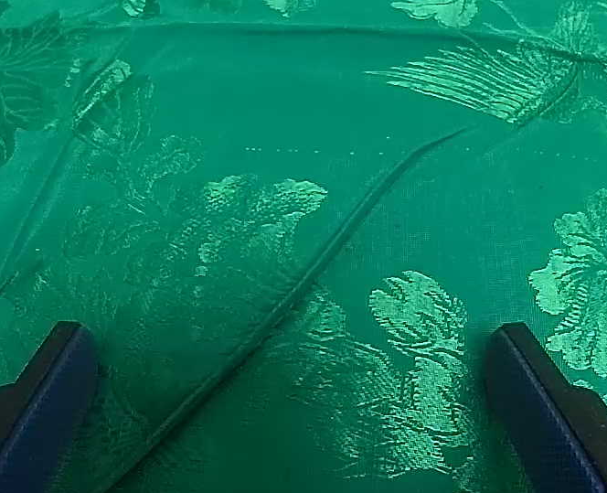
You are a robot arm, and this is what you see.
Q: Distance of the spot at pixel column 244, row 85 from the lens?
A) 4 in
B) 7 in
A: B
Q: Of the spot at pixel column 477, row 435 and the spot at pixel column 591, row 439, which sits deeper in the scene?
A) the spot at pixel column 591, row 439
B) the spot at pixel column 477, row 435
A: B
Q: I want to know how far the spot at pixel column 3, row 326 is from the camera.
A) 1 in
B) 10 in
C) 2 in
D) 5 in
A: D
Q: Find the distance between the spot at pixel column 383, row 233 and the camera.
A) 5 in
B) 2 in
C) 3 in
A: A
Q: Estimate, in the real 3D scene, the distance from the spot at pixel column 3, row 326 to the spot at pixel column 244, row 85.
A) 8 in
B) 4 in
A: B
